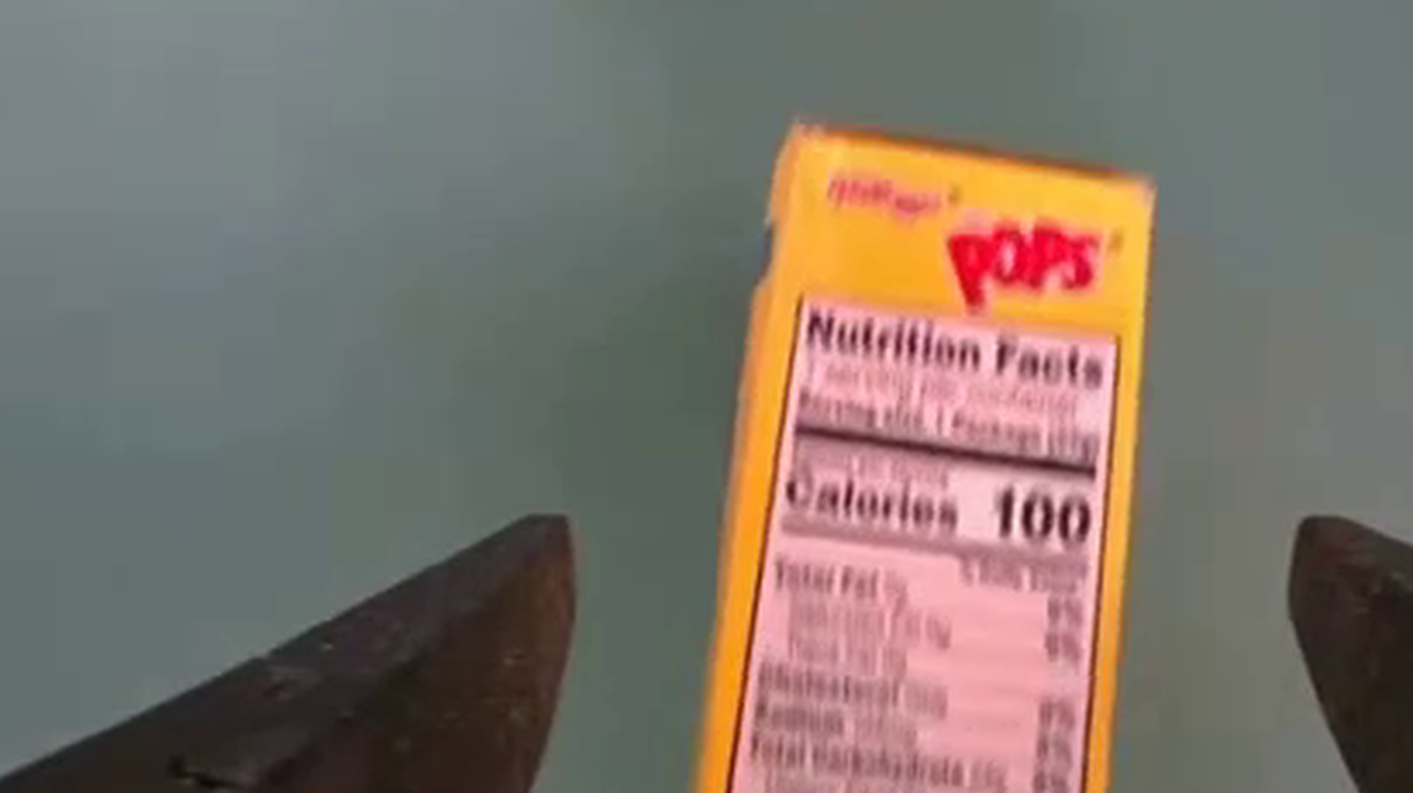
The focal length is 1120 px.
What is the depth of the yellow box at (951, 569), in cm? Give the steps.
True size ≈ 4.3 cm
Edges: (726, 550), (1124, 585)
Apparent size = √((1124 − 726)² + (585 − 550)²) = 400 px
Distance = focal length × true size ÷ apparent size = 1120 × 4.3 ÷ 400 = 12.0 cm
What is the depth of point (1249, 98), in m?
0.211
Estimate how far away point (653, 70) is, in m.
0.208
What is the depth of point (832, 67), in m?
0.209
